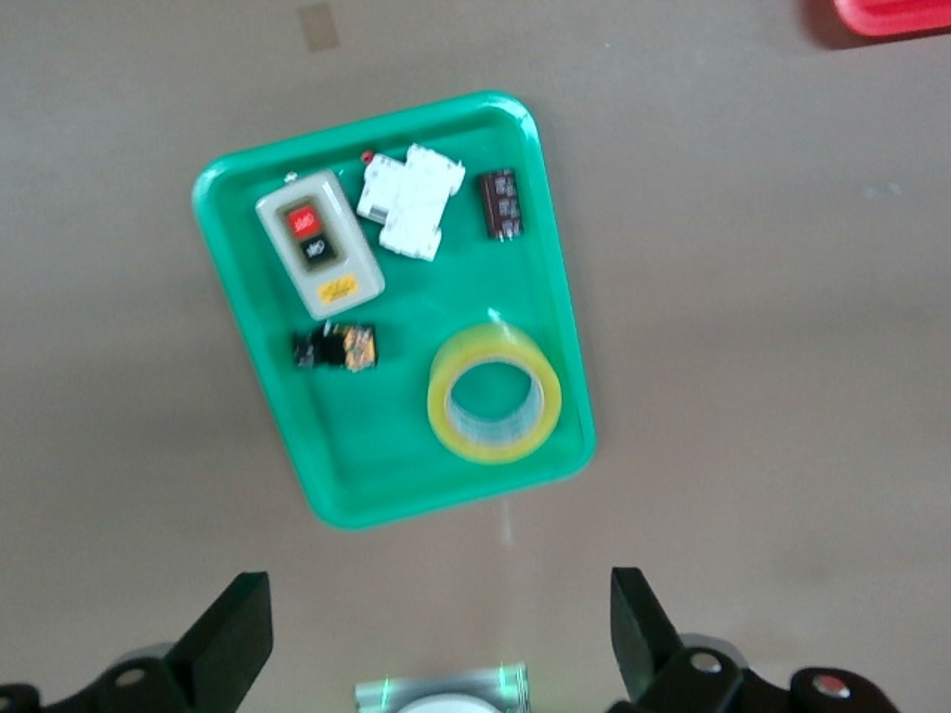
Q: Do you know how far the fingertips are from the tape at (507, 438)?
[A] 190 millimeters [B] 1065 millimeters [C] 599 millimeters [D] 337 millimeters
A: D
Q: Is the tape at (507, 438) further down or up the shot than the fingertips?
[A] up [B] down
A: A
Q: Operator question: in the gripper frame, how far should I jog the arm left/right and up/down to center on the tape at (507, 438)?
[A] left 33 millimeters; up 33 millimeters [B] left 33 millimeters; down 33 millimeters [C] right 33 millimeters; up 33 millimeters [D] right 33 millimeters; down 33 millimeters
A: D
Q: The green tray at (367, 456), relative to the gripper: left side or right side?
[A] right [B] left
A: B
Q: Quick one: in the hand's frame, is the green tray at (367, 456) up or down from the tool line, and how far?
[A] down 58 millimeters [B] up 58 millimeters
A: A
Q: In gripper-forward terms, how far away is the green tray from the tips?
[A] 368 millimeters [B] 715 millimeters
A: A
